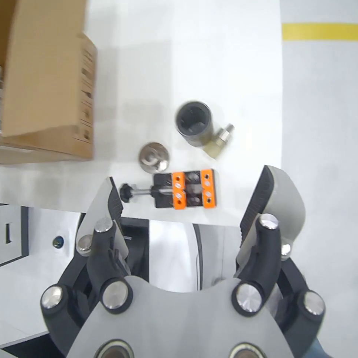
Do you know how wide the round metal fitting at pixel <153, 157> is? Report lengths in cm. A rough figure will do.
about 6 cm
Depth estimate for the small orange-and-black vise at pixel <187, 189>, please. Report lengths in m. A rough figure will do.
about 0.29 m
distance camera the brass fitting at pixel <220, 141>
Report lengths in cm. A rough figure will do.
about 29 cm
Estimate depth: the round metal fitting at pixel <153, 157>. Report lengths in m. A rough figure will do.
about 0.31 m
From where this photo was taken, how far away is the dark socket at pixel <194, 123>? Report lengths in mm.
about 281 mm
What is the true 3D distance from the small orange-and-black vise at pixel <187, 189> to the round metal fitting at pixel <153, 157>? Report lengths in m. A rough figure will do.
about 0.08 m
